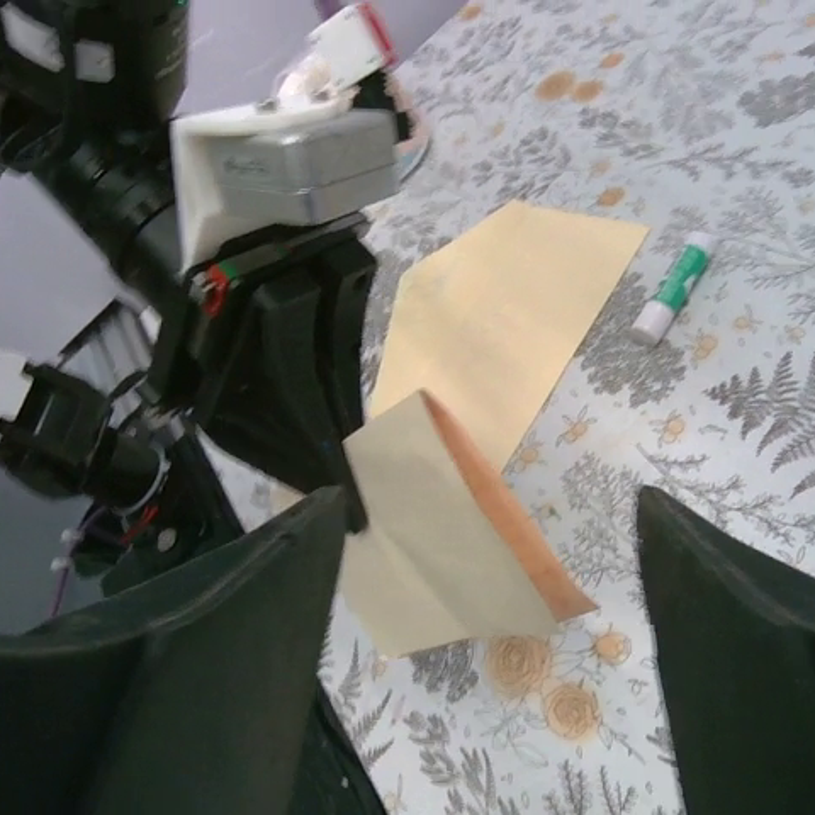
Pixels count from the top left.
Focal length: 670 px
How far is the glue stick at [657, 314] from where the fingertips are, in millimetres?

306 mm.

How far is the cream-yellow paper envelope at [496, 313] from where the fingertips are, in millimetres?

372 mm.

